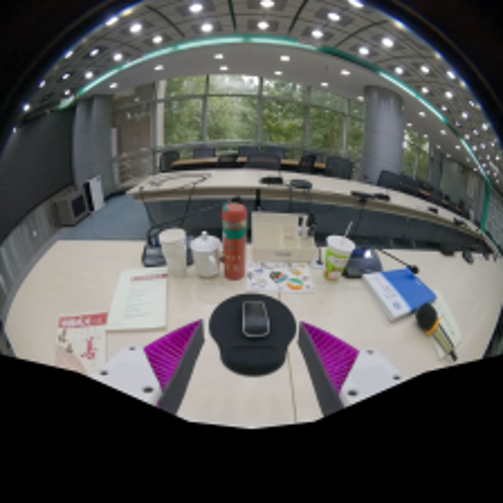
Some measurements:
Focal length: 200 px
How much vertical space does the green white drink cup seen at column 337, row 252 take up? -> 13.6 centimetres.
